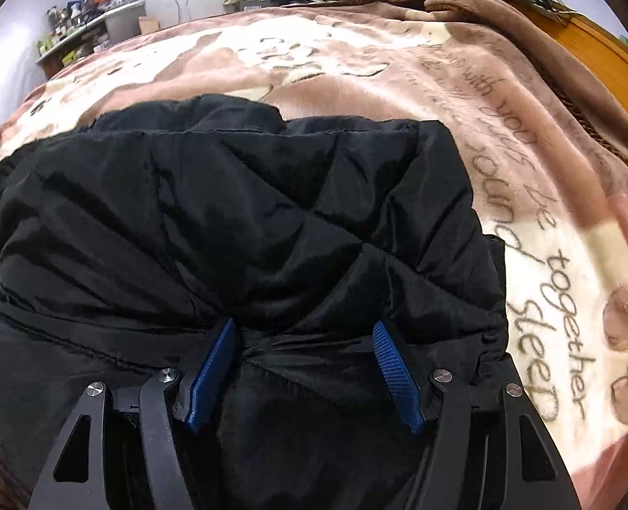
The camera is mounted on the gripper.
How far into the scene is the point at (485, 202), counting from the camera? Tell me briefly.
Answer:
The camera is 18.4 centimetres from the point at (485, 202).
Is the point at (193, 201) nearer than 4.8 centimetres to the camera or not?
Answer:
Nope
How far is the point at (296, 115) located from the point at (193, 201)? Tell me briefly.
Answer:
About 18.9 centimetres, straight-line.
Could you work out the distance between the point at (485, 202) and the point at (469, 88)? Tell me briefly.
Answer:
Estimated: 24.0 centimetres.
